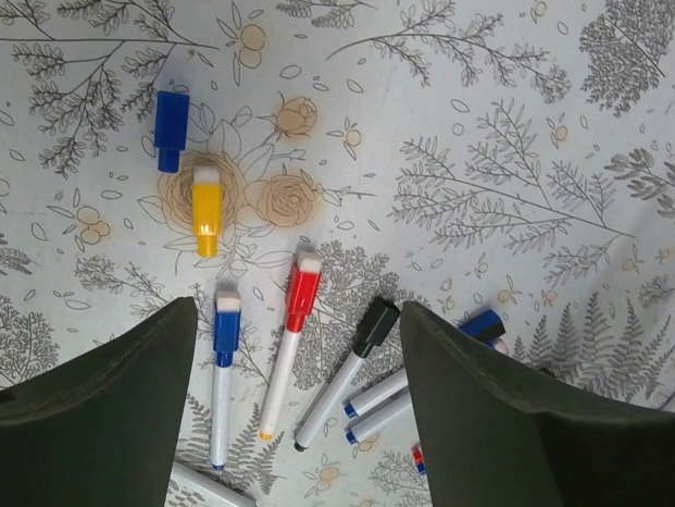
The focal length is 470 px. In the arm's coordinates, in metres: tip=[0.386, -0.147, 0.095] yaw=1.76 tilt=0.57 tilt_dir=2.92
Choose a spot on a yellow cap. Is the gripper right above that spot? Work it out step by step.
Yellow cap: at (208, 245)
Spot straight below the gripper: (259, 228)
Gap right in the image ~ -0.026 m
Gap up in the image ~ -0.003 m
Image right, in the arm's axes = (cos(yaw), sin(yaw)) = (cos(1.76), sin(1.76)) = (-0.188, 0.982)
Image up, in the arm's axes = (-sin(yaw), cos(yaw)) = (-0.982, -0.188)
Move = gap right * image right + gap up * image up = -0.026 * (-0.188, 0.982) + (-0.003) * (-0.982, -0.188) = (0.008, -0.025) m
Goal = tip + move = (0.386, -0.147) + (0.008, -0.025) = (0.394, -0.172) m
Length of the move = sqrt(0.008**2 + (-0.025)**2) = 0.026 m
Lined up (within 0.02 m)? 0.026 >= 0.02, so no
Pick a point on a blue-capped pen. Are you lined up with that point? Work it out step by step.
Blue-capped pen: at (226, 324)
Spot straight below the gripper: (259, 228)
Gap right in the image ~ -0.020 m
Gap up in the image ~ -0.045 m
Image right, in the arm's axes = (cos(yaw), sin(yaw)) = (cos(1.76), sin(1.76)) = (-0.188, 0.982)
Image up, in the arm's axes = (-sin(yaw), cos(yaw)) = (-0.982, -0.188)
Move = gap right * image right + gap up * image up = -0.020 * (-0.188, 0.982) + (-0.045) * (-0.982, -0.188) = (0.048, -0.011) m
Goal = tip + move = (0.386, -0.147) + (0.048, -0.011) = (0.434, -0.158) m
Length of the move = sqrt(0.048**2 + (-0.011)**2) = 0.049 m
Lined up (within 0.02 m)? 0.049 >= 0.02, so no
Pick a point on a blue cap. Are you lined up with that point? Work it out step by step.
Blue cap: at (172, 110)
Spot straight below the gripper: (259, 228)
Gap right in the image ~ -0.036 m
Gap up in the image ~ 0.057 m
Image right, in the arm's axes = (cos(yaw), sin(yaw)) = (cos(1.76), sin(1.76)) = (-0.188, 0.982)
Image up, in the arm's axes = (-sin(yaw), cos(yaw)) = (-0.982, -0.188)
Move = gap right * image right + gap up * image up = -0.036 * (-0.188, 0.982) + 0.057 * (-0.982, -0.188) = (-0.049, -0.046) m
Goal = tip + move = (0.386, -0.147) + (-0.049, -0.046) = (0.337, -0.193) m
Length of the move = sqrt((-0.049)**2 + (-0.046)**2) = 0.067 m
Lined up (within 0.02 m)? 0.067 >= 0.02, so no
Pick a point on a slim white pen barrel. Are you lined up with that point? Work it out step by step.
Slim white pen barrel: at (329, 400)
Spot straight below the gripper: (259, 228)
Gap right in the image ~ 0.035 m
Gap up in the image ~ -0.103 m
Image right, in the arm's axes = (cos(yaw), sin(yaw)) = (cos(1.76), sin(1.76)) = (-0.188, 0.982)
Image up, in the arm's axes = (-sin(yaw), cos(yaw)) = (-0.982, -0.188)
Move = gap right * image right + gap up * image up = 0.035 * (-0.188, 0.982) + (-0.103) * (-0.982, -0.188) = (0.095, 0.054) m
Goal = tip + move = (0.386, -0.147) + (0.095, 0.054) = (0.481, -0.093) m
Length of the move = sqrt(0.095**2 + 0.054**2) = 0.109 m
Lined up (within 0.02 m)? 0.109 >= 0.02, so no
